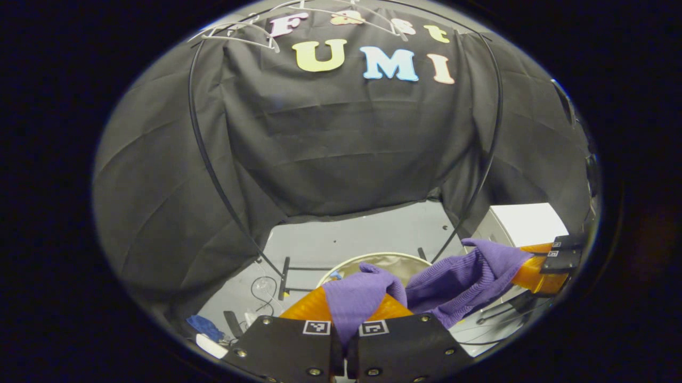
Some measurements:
Operator: Depth estimate for the point at <334, 96>, please. Answer in m. Answer in a sentence.
Robot: The range from the camera to the point at <334, 96> is 0.737 m.
Operator: Depth estimate for the point at <408, 236>, please. Answer in m. Answer in a sentence.
Robot: The range from the camera to the point at <408, 236> is 1.130 m.
Operator: Depth estimate for the point at <470, 158>, please. Answer in m. Answer in a sentence.
Robot: The range from the camera to the point at <470, 158> is 0.941 m.
Operator: Depth estimate for the point at <301, 110>, please. Answer in m. Answer in a sentence.
Robot: The range from the camera to the point at <301, 110> is 0.781 m.
Operator: Depth estimate for the point at <350, 83>, please. Answer in m. Answer in a sentence.
Robot: The range from the camera to the point at <350, 83> is 0.688 m.
Operator: Depth estimate for the point at <281, 81>, please. Answer in m. Answer in a sentence.
Robot: The range from the camera to the point at <281, 81> is 0.673 m.
Operator: How far away from the viewer does the point at <283, 121> sit (m)? Answer in a sentence.
Robot: Seen from the camera, the point at <283, 121> lies at a depth of 0.815 m.
